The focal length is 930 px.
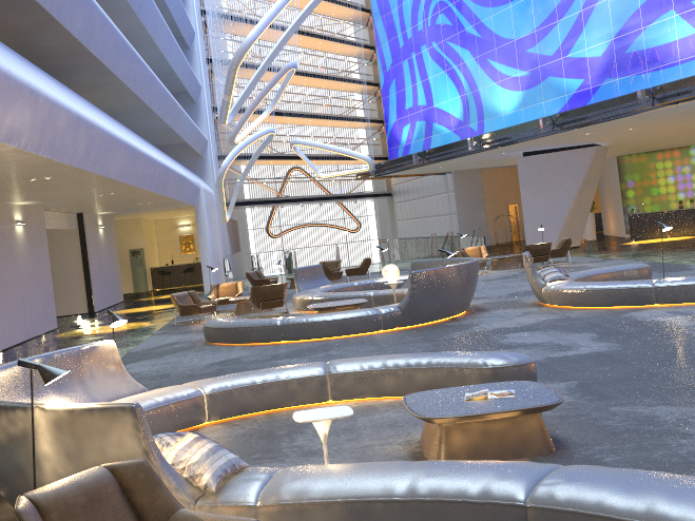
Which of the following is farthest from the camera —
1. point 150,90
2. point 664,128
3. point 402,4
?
point 402,4

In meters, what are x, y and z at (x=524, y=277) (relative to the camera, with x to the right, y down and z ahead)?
(4.68, 0.46, 25.19)

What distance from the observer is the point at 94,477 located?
15.6ft

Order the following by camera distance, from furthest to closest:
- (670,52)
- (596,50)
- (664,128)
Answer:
(664,128) → (596,50) → (670,52)

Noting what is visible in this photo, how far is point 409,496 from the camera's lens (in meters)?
5.20

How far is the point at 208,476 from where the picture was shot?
5.48 m

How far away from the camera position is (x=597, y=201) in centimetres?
6248

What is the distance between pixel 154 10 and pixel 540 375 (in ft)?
70.0

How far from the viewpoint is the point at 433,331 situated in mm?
15525

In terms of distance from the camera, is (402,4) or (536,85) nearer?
(536,85)

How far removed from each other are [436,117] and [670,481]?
3774 cm

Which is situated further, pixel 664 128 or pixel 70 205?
pixel 664 128

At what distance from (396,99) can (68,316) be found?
69.1 ft

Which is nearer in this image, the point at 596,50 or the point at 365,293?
the point at 365,293

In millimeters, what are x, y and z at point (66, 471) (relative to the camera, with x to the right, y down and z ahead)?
(-1735, 1309, 5705)

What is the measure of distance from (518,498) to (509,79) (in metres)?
32.3

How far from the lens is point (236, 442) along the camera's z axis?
28.4ft

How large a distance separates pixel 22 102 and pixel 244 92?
72.4ft

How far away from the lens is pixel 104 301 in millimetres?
33002

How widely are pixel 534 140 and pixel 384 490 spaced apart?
30.6m

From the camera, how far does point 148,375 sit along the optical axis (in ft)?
45.5

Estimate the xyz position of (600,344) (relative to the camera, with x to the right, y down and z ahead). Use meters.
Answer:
(3.23, 1.07, 12.26)

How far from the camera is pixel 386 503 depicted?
5228 mm
